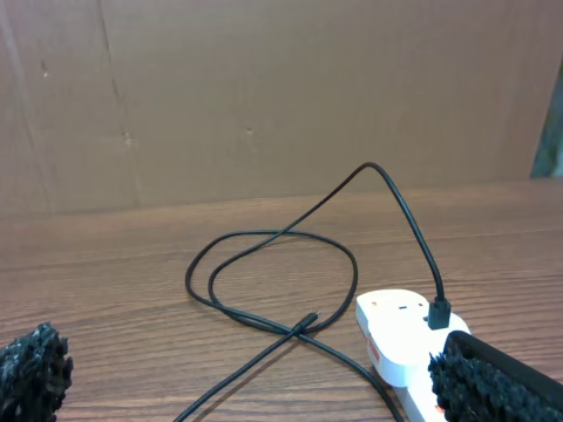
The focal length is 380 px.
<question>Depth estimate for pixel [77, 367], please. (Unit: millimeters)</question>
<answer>319 millimeters or so.</answer>
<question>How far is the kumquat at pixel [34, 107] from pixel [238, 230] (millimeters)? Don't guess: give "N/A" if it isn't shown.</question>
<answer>N/A</answer>
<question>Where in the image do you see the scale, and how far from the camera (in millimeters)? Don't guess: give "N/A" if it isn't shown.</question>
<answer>N/A</answer>
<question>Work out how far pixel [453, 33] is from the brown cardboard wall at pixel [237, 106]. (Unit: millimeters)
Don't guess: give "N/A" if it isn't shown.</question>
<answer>Looks like 331 millimeters.</answer>
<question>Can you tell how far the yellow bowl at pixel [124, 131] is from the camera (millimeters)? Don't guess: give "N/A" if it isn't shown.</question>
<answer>N/A</answer>
